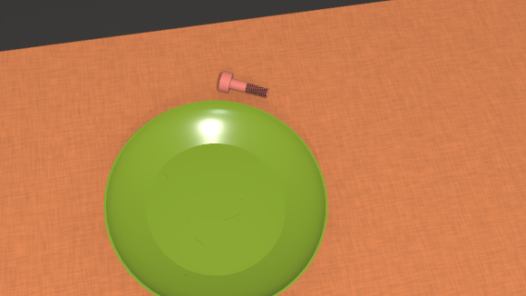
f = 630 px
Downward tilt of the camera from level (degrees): 65
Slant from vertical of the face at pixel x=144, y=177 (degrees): 65
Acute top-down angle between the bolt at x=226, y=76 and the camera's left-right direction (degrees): 15
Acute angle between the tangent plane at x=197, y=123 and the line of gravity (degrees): 61
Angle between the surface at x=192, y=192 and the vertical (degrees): 90
